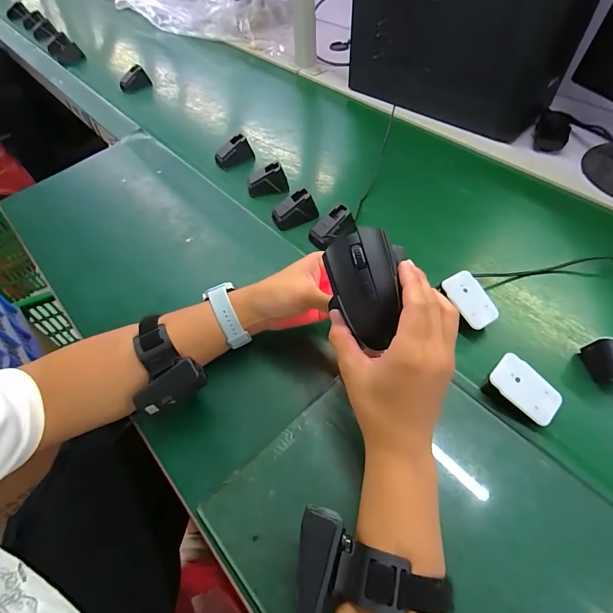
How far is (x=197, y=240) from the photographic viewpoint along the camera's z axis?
565 mm

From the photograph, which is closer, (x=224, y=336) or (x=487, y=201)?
(x=224, y=336)

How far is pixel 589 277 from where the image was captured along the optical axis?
493 millimetres

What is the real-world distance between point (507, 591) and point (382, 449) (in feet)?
0.556

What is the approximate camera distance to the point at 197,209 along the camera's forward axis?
622 mm

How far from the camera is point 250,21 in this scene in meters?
1.053

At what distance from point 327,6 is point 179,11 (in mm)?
484

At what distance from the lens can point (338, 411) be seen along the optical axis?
38.6cm

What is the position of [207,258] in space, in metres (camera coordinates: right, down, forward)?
(-0.148, -0.072, 0.555)

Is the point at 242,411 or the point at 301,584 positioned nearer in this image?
the point at 301,584

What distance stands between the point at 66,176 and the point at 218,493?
0.653 meters

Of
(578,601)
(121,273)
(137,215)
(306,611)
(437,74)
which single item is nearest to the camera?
(306,611)

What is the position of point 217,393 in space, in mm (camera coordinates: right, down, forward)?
(-104, 101, 430)

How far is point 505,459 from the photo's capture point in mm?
357

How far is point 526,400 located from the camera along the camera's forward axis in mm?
367

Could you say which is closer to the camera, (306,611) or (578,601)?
(306,611)

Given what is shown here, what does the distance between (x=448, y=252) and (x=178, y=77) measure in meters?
1.095

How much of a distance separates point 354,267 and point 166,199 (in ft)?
1.512

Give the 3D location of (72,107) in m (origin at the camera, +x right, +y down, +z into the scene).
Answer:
(-0.572, -0.486, 0.905)

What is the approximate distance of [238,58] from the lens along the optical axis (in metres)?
1.019

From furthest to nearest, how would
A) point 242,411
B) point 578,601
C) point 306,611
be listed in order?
1. point 242,411
2. point 578,601
3. point 306,611

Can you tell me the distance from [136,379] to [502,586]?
1.261 ft

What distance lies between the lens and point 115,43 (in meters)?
1.338
